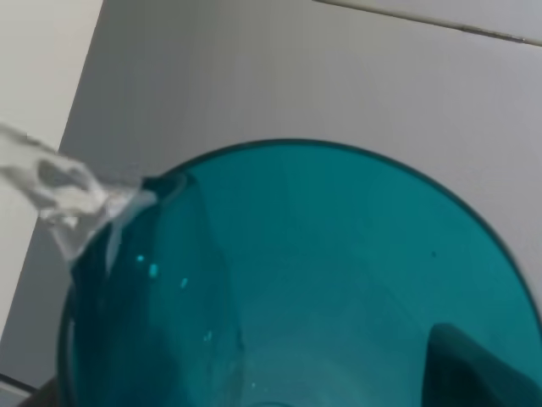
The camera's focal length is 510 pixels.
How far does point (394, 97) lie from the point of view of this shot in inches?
15.0 in.

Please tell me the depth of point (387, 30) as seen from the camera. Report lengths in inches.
15.0 in.

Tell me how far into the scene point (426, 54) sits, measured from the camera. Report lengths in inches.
14.7 in.

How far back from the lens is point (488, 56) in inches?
14.3 in.

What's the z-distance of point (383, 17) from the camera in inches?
15.0 in.

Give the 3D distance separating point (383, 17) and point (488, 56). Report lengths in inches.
3.1 in.

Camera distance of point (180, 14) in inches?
16.1 in.

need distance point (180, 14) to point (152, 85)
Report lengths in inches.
2.3 in.

